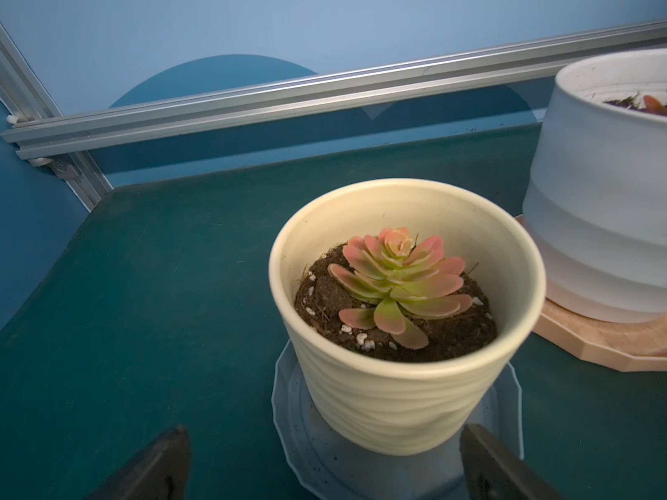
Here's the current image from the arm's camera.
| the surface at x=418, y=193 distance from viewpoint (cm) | 15 |
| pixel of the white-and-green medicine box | can't see any white-and-green medicine box |
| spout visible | no |
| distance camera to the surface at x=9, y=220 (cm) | 31 |
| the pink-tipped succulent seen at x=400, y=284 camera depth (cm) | 13 |
